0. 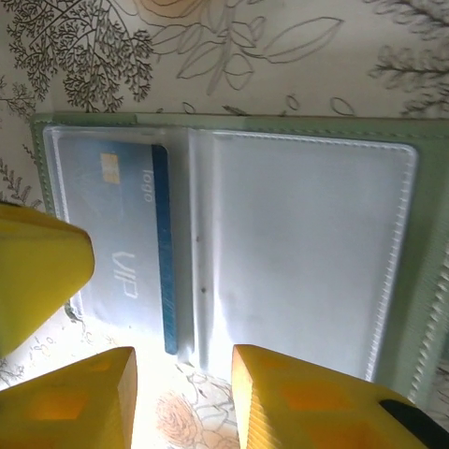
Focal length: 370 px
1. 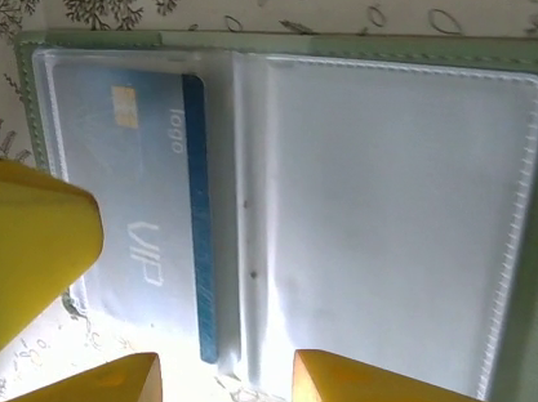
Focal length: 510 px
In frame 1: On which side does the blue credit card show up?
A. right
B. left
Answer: B. left
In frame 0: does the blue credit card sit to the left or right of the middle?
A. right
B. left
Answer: B. left
